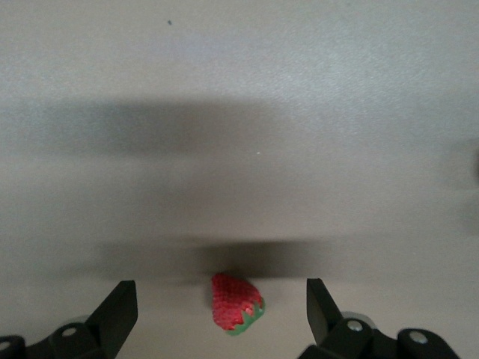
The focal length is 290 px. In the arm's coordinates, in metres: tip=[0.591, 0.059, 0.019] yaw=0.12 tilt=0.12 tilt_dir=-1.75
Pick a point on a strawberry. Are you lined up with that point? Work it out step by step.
Strawberry: pixel (238, 303)
Spot straight below the gripper: (225, 263)
Offset right in the picture ≈ 0.008 m
Offset up in the picture ≈ -0.018 m
Picture right, in the arm's axes = (cos(yaw), sin(yaw)) = (cos(0.12), sin(0.12)) = (0.993, 0.120)
Picture up, in the arm's axes = (-sin(yaw), cos(yaw)) = (-0.120, 0.993)
Move = offset right × picture right + offset up × picture up = 0.008 × (0.993, 0.120) + (-0.018) × (-0.120, 0.993) = (0.010, -0.017) m
Target = tip + move = (0.591, 0.059) + (0.010, -0.017) = (0.601, 0.042) m
Length of the move = √(0.010² + (-0.017)²) = 0.01972 m
Lined up (within 0.02 m)? 0.01972 < 0.02, so yes
